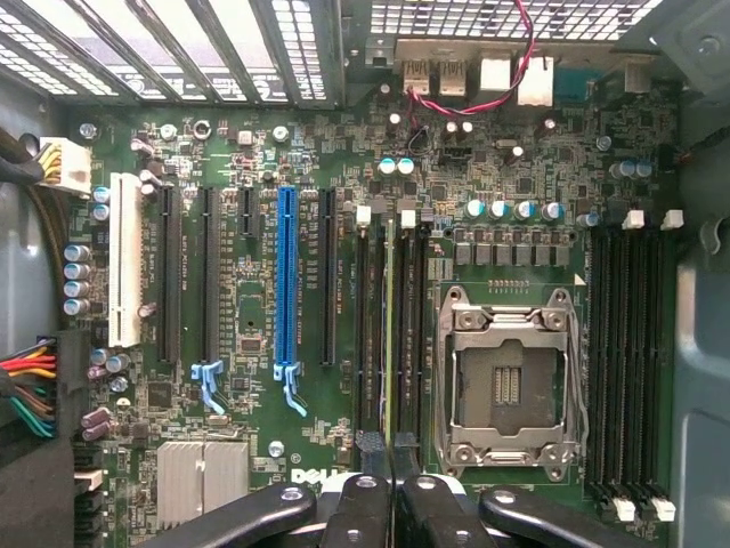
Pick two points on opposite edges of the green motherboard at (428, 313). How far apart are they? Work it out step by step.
Real size ~ 28.9 cm
Edge pixels: (137, 326), (671, 303)
Size in pixels = sqrt((671 - 137)**2 + (326 - 303)**2) = 534 px
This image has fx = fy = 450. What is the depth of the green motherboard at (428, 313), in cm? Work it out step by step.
Depth = focal length * real size / size in pixels = 450 * 28.9 / 534 = 24.4 cm
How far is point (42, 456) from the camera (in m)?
0.194
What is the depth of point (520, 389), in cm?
24.0
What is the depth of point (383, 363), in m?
0.238
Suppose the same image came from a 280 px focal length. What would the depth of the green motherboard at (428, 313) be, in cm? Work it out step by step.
Depth = focal length * real size / size in pixels = 280 * 28.9 / 534 = 15.2 cm
